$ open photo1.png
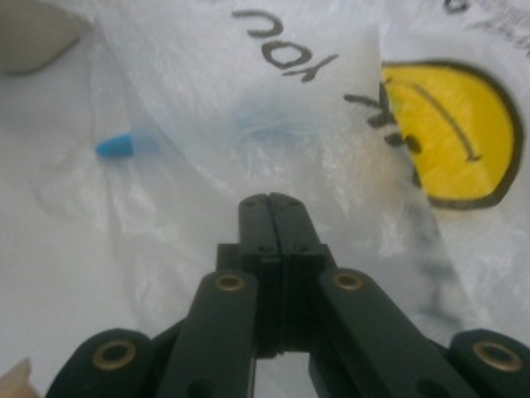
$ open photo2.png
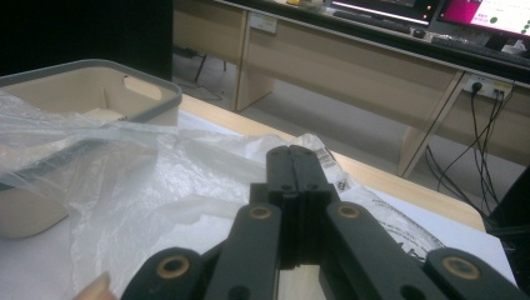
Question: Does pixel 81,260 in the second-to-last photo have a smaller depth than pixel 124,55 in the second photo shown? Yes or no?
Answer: Yes

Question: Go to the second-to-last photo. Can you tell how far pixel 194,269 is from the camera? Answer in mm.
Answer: 178 millimetres

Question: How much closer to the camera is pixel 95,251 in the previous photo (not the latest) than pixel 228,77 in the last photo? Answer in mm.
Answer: 2329 millimetres

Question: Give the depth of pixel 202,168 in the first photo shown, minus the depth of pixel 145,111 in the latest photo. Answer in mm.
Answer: -136 millimetres

